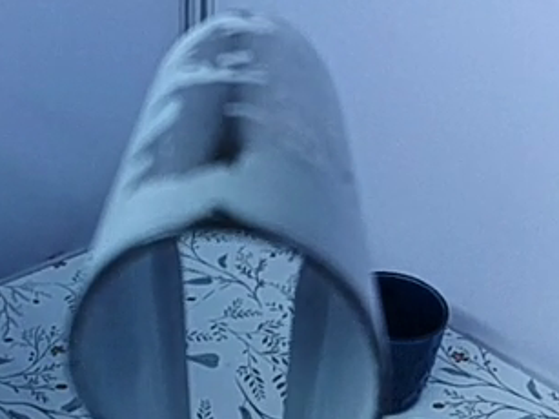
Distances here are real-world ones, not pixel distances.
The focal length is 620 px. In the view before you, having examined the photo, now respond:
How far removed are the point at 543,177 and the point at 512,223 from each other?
2.13 inches

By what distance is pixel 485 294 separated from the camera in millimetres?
570

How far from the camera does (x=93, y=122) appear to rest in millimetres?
696

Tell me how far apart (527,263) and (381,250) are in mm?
167

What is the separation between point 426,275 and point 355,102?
0.616 feet

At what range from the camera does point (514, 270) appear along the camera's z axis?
541 millimetres

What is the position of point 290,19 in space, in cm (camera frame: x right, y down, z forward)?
(1.4, -20.4, 64.5)

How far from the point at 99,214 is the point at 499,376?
0.500m

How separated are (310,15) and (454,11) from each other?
6.55 inches

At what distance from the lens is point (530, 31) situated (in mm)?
468

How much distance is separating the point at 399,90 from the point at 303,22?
0.134m

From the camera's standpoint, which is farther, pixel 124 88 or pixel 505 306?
pixel 124 88

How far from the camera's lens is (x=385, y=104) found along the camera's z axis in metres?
0.594

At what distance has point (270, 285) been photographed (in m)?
0.633

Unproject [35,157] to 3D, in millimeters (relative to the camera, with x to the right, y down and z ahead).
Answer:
(-271, -60, 654)

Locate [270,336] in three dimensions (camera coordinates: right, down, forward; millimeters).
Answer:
(-8, 115, 559)

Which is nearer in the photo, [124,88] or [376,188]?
[376,188]

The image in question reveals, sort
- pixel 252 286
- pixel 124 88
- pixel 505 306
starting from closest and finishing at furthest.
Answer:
pixel 505 306 < pixel 252 286 < pixel 124 88

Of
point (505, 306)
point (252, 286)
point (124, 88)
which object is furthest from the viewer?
point (124, 88)

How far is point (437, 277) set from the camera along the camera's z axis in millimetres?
605

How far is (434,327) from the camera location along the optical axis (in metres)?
0.478

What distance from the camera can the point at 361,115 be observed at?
61.8 centimetres

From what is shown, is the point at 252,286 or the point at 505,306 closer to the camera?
the point at 505,306
